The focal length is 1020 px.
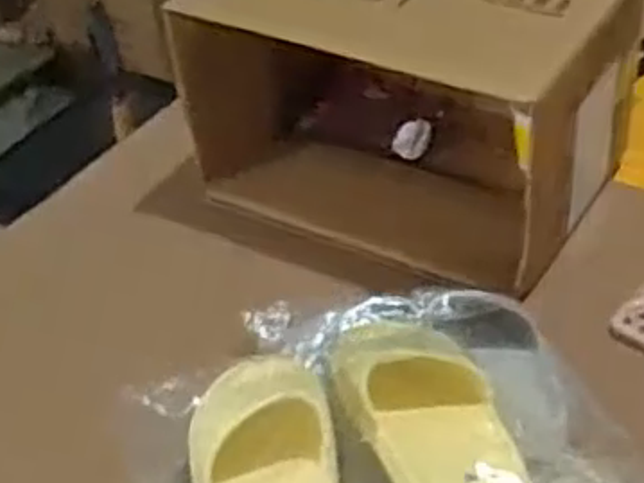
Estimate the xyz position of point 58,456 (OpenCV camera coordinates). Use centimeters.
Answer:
(-24.4, 20.2, 98.9)

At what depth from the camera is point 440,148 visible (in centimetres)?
115.2

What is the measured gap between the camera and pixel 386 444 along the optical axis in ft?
2.270

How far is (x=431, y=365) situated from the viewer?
2.314 feet

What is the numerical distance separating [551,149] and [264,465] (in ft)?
1.220

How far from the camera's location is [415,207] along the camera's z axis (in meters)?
1.170

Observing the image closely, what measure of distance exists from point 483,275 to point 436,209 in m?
0.094

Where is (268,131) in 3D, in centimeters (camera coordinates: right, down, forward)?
(-5.6, -12.0, 113.5)

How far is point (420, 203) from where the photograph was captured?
1171 millimetres

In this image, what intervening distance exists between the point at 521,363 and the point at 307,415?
0.202m

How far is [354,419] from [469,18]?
1.288 ft

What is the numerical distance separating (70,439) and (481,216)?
0.504m

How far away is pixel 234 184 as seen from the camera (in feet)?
3.738

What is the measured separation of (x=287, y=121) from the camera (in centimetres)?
118.0

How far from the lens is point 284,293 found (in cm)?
110.4

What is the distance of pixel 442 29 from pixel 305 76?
0.912ft

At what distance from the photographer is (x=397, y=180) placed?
46.36 inches

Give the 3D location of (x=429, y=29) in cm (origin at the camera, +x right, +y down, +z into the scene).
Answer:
(9.8, -18.9, 90.8)
